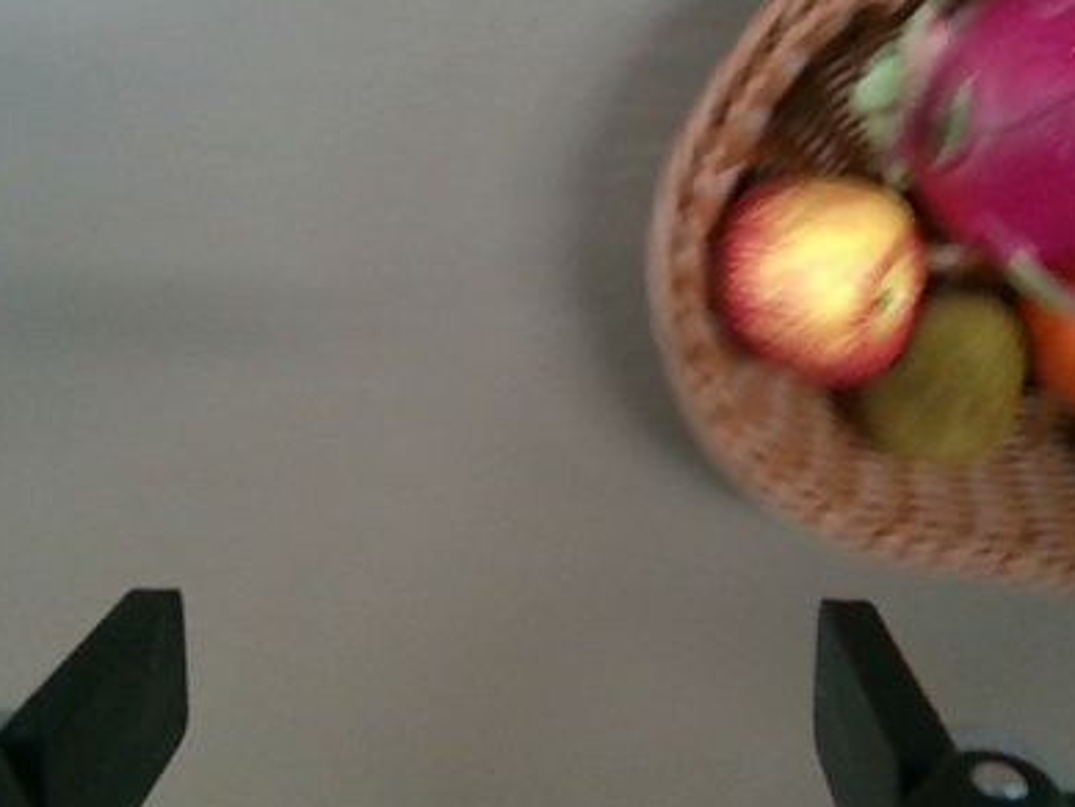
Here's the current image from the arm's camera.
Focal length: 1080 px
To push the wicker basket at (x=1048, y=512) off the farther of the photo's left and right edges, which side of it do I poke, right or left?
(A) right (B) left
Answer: A
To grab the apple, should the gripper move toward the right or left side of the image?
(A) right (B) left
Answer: A
